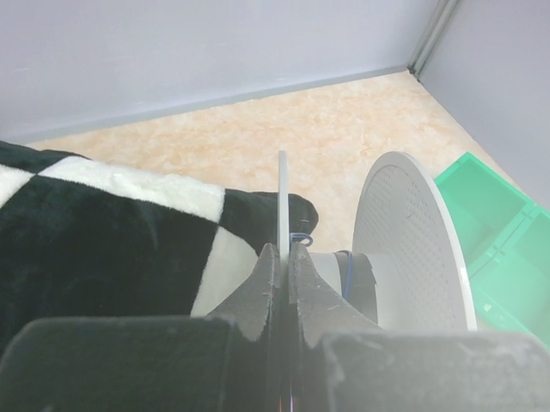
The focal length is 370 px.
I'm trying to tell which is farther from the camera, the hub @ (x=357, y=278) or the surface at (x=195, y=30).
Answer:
surface at (x=195, y=30)
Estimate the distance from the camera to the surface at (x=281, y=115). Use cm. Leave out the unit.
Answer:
65.6
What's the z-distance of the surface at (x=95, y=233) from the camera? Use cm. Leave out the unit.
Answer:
27.2
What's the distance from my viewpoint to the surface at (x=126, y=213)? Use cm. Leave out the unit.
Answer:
28.9
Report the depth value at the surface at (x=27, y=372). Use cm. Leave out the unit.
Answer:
3.3
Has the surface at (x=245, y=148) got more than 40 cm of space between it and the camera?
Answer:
Yes
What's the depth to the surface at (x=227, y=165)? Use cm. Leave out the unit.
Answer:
57.4
